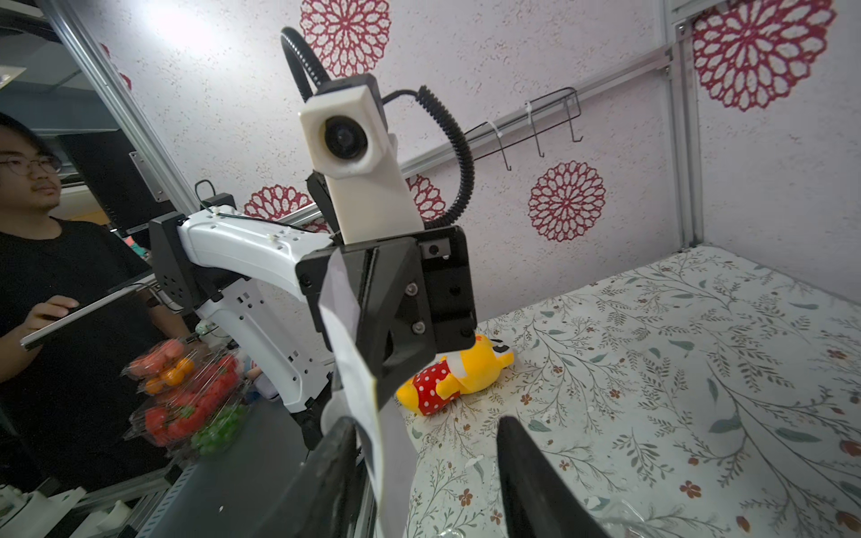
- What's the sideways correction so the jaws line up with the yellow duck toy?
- 2.3in right
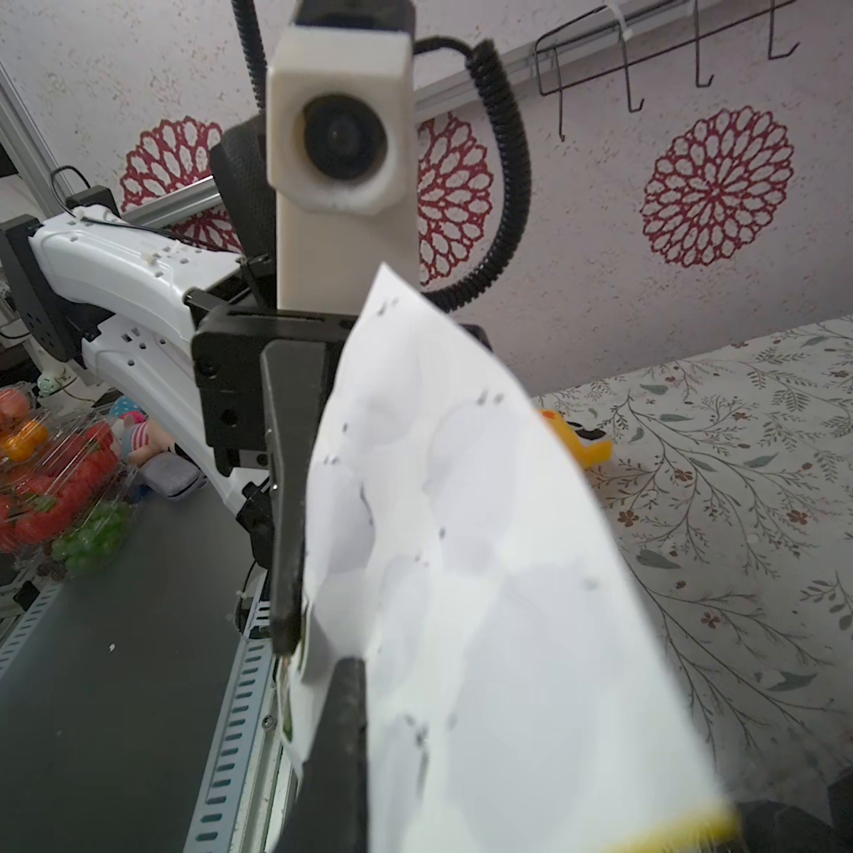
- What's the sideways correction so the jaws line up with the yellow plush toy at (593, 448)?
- 8.6in right
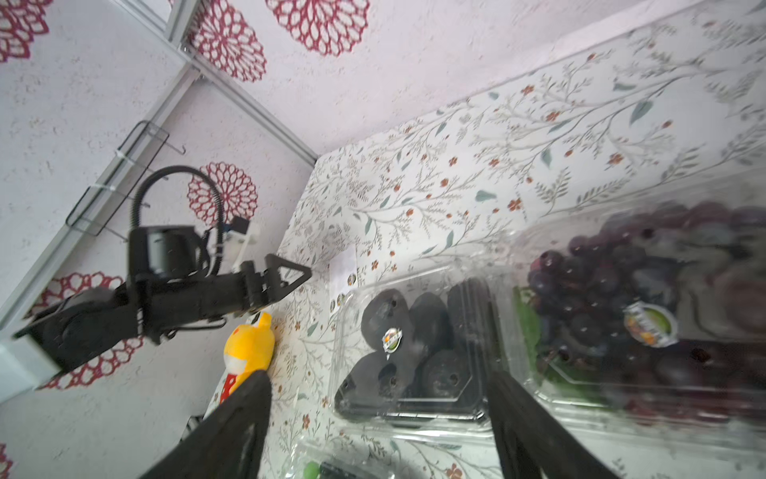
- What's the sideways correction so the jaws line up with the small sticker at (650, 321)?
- 6.4in right
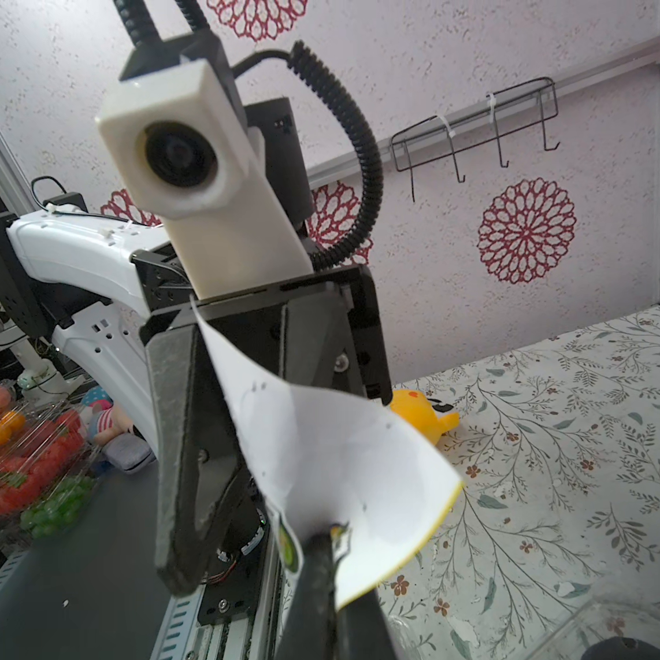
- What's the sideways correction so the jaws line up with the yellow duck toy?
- 5.2in right
